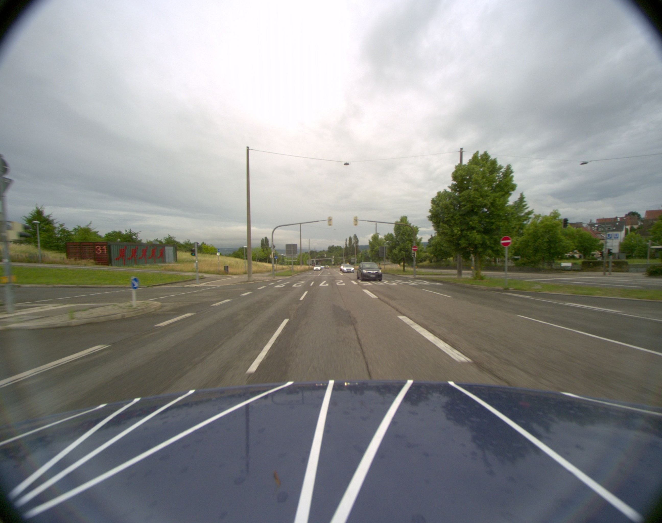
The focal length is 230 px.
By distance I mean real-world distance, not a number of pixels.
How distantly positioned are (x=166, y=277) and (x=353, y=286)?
54.3 feet

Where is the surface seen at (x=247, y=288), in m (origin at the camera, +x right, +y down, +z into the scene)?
(-5.96, 1.70, 16.35)

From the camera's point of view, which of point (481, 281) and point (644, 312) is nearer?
point (644, 312)

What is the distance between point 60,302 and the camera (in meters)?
9.84

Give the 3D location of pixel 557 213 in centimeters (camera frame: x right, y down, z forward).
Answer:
(3163, -715, 3260)

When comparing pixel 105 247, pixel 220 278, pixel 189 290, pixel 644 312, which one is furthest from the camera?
pixel 105 247

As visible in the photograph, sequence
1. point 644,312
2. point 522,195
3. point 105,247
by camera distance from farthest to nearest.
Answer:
point 105,247, point 522,195, point 644,312

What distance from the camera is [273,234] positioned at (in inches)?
986

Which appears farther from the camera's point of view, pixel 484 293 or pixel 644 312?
pixel 484 293

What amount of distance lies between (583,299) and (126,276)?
28724 millimetres

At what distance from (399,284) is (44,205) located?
5091 cm

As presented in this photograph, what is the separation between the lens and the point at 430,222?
693 inches

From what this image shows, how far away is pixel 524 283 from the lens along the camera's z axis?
16293 millimetres

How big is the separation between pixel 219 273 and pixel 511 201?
27805mm

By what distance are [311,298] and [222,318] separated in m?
4.44

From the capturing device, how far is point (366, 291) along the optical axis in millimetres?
13066

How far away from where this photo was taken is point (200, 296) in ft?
40.9

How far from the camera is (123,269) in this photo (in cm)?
2450

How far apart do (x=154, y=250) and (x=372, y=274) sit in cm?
3212

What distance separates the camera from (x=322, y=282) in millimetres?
19567

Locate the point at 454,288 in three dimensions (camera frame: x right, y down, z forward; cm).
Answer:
(762, 150, 1453)

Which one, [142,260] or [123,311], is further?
[142,260]

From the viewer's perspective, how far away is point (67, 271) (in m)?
19.2
